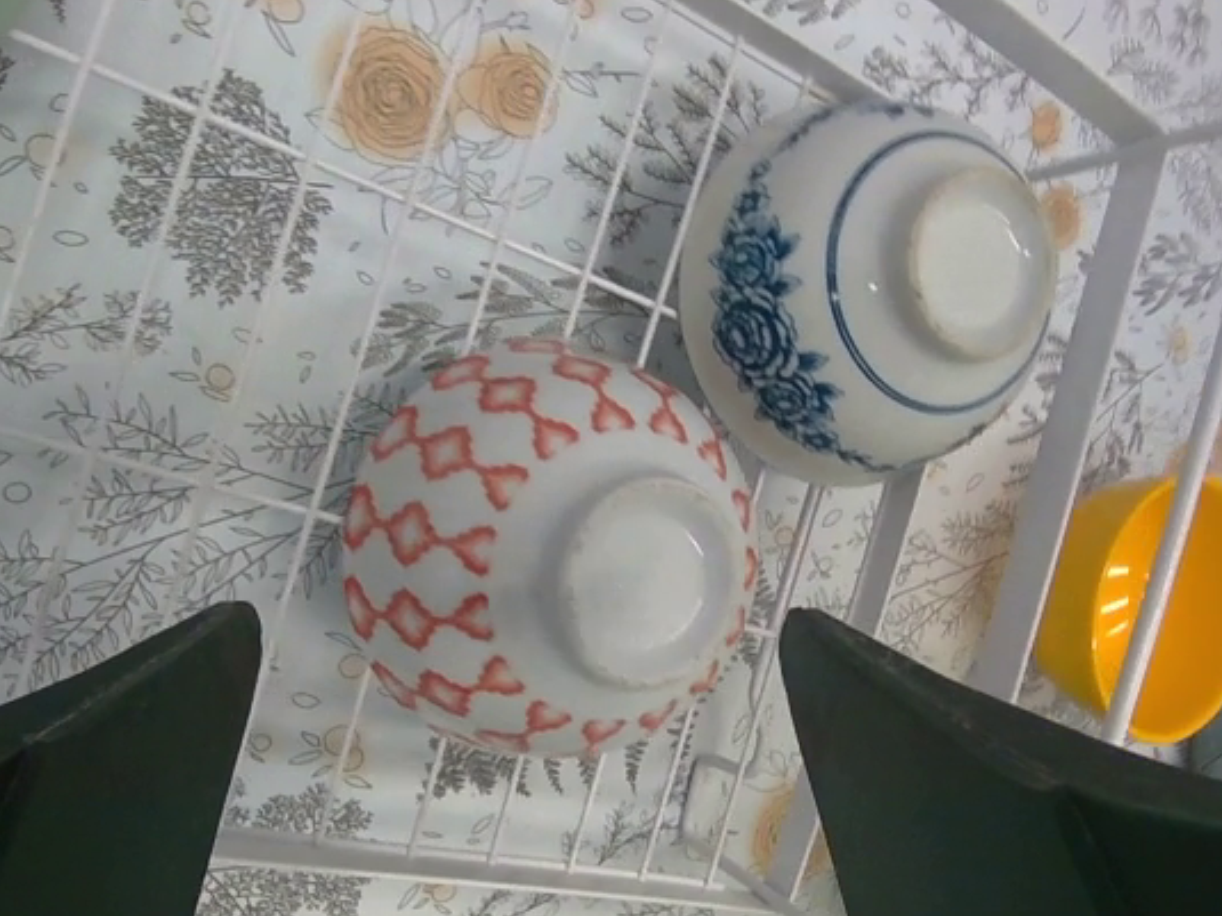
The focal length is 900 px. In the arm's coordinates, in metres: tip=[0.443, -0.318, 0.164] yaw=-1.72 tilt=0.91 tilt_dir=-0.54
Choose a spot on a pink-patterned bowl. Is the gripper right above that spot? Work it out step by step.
Pink-patterned bowl: at (551, 556)
Spot straight below the gripper: (403, 582)
Gap right in the image ≈ 0.025 m
Gap up in the image ≈ 0.007 m
Image right, in the arm's axes = (cos(yaw), sin(yaw)) = (cos(-1.72), sin(-1.72)) = (-0.149, -0.989)
Image up, in the arm's axes = (-sin(yaw), cos(yaw)) = (0.989, -0.149)
Move = gap right · image right + gap up · image up = 0.025 · (-0.149, -0.989) + 0.007 · (0.989, -0.149) = (0.003, -0.026) m
New position = tip + move = (0.443, -0.318) + (0.003, -0.026) = (0.446, -0.344) m
Length of the move = √(0.003² + (-0.026)²) = 0.026 m
Lined up (within 0.02 m)? 0.026 ≥ 0.02, so no
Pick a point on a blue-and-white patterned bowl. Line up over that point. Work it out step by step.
Blue-and-white patterned bowl: at (871, 259)
Spot straight below the gripper: (403, 582)
Gap right in the image ≈ 0.117 m
Gap up in the image ≈ 0.079 m
Image right, in the arm's axes = (cos(yaw), sin(yaw)) = (cos(-1.72), sin(-1.72)) = (-0.149, -0.989)
Image up, in the arm's axes = (-sin(yaw), cos(yaw)) = (0.989, -0.149)
Move = gap right · image right + gap up · image up = 0.117 · (-0.149, -0.989) + 0.079 · (0.989, -0.149) = (0.061, -0.127) m
New position = tip + move = (0.443, -0.318) + (0.061, -0.127) = (0.504, -0.445) m
Length of the move = √(0.061² + (-0.127)²) = 0.141 m
Lined up before moving (within 0.02 m)? 0.141 ≥ 0.02, so no
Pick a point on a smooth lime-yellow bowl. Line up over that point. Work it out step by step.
Smooth lime-yellow bowl: at (1211, 622)
Spot straight below the gripper: (403, 582)
Gap right in the image ≈ 0.374 m
Gap up in the image ≈ -0.042 m
Image right, in the arm's axes = (cos(yaw), sin(yaw)) = (cos(-1.72), sin(-1.72)) = (-0.149, -0.989)
Image up, in the arm's axes = (-sin(yaw), cos(yaw)) = (0.989, -0.149)
Move = gap right · image right + gap up · image up = 0.374 · (-0.149, -0.989) + (-0.042) · (0.989, -0.149) = (-0.097, -0.364) m
New position = tip + move = (0.443, -0.318) + (-0.097, -0.364) = (0.346, -0.682) m
Length of the move = √((-0.097)² + (-0.364)²) = 0.377 m
Lined up before moving (within 0.02 m)? 0.377 ≥ 0.02, so no
